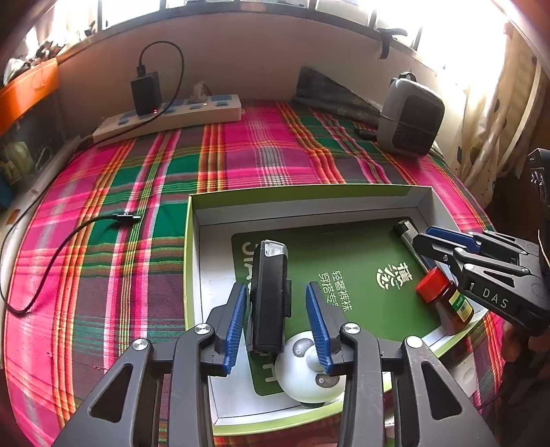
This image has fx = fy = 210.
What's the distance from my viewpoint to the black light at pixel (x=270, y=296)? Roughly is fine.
11 cm
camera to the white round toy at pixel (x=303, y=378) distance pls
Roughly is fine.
9 cm
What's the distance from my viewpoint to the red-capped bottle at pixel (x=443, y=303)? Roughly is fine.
12 cm
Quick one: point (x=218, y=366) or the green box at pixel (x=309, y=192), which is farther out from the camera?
The green box at pixel (x=309, y=192)
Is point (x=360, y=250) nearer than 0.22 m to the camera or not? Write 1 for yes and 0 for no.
1
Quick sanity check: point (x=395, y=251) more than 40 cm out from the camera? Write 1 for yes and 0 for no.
0
